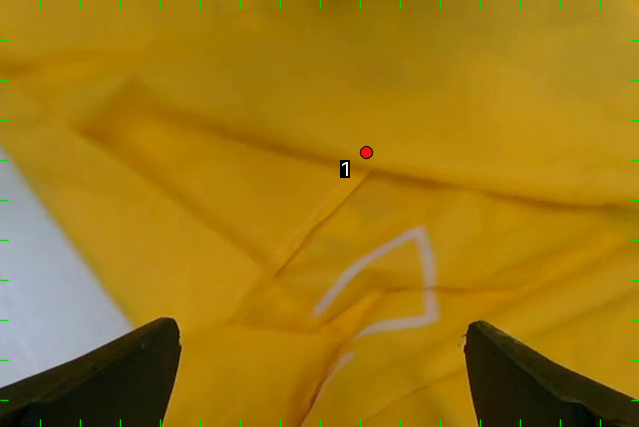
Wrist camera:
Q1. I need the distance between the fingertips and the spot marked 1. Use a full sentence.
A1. The spot marked 1 is located 6.9 inches from the end effector's fingertips.

